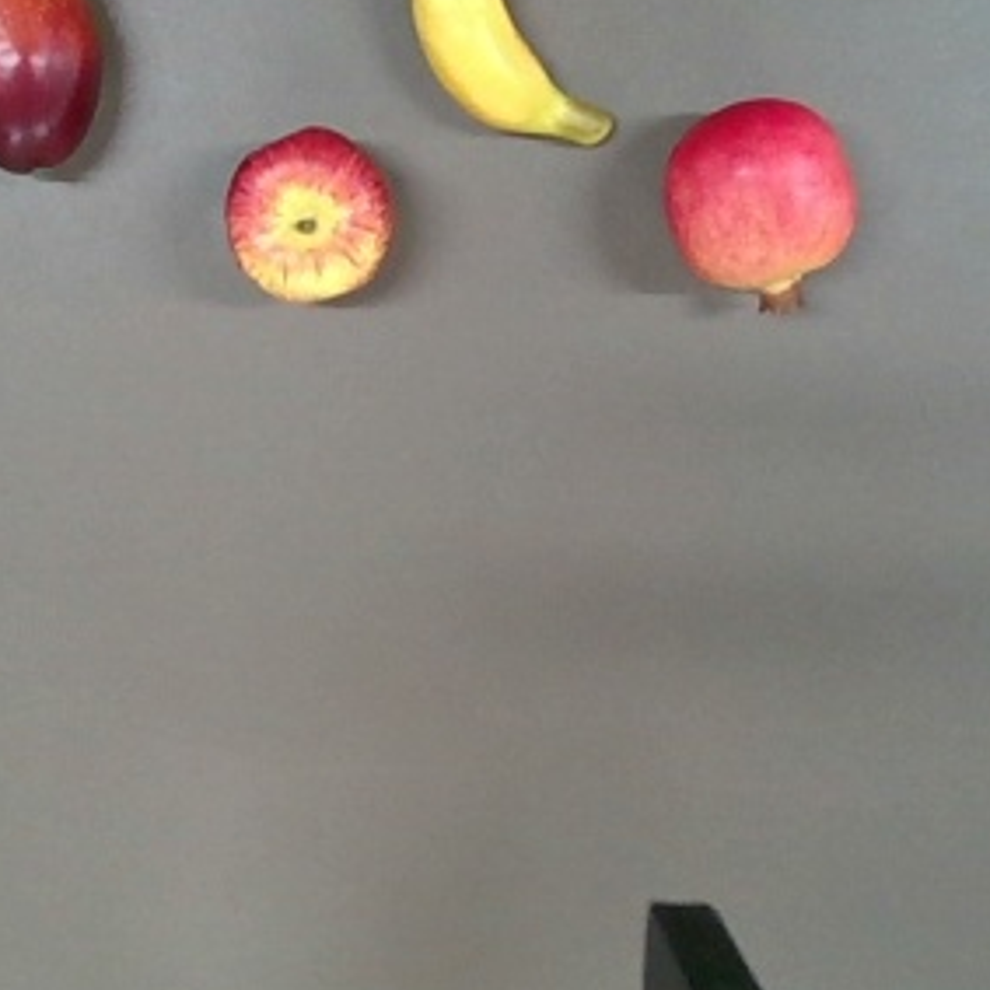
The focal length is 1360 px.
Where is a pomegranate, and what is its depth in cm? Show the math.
Pixel: (757, 169)
Opposite edges: (715, 281), (806, 108)
Size in the image = √((806 - 715)² + (281 - 108)²) = 195 px
Actual size ≈ 7.6 cm
Distance = focal length × actual size / size in the image = 1360 × 7.6 / 195 = 53.0 cm
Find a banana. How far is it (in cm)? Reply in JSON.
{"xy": [484, 64], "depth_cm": 56.3}
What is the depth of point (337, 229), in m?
0.552
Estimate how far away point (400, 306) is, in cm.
61.8
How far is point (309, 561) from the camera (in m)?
0.642
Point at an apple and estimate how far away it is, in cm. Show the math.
Pixel: (306, 201)
Opposite edges: (273, 142), (349, 292)
Size in the image = √((349 - 273)² + (292 - 142)²) = 168 px
Actual size ≈ 6.8 cm
Distance = focal length × actual size / size in the image = 1360 × 6.8 / 168 = 55.0 cm
